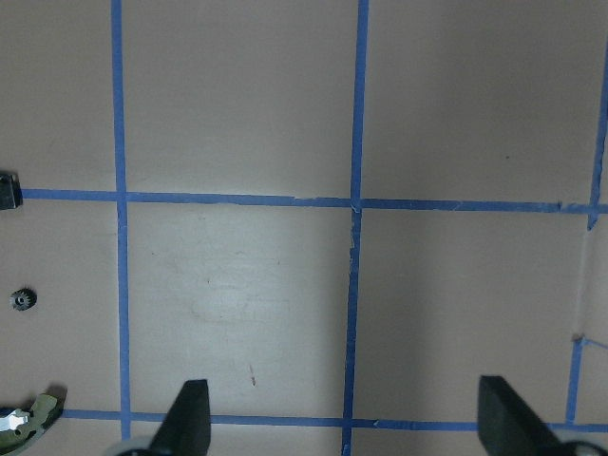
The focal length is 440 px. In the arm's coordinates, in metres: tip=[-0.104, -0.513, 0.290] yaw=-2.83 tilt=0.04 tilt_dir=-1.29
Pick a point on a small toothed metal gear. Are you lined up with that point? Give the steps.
Small toothed metal gear: pixel (24, 298)
Where the gripper would land: (320, 262)
Offset right in the picture ≈ -0.309 m
Offset up in the picture ≈ -0.031 m
Picture right, in the arm's axes = (cos(yaw), sin(yaw)) = (cos(-2.83), sin(-2.83)) = (-0.952, -0.307)
Picture up, in the arm's axes = (-sin(yaw), cos(yaw)) = (0.307, -0.952)
Move = offset right × picture right + offset up × picture up = -0.309 × (-0.952, -0.307) + (-0.031) × (0.307, -0.952) = (0.285, 0.124) m
New position = tip + move = (-0.104, -0.513) + (0.285, 0.124) = (0.181, -0.389) m
Length of the move = √(0.285² + 0.124²) = 0.311 m
Lined up (within 0.02 m)? 0.311 ≥ 0.02, so no
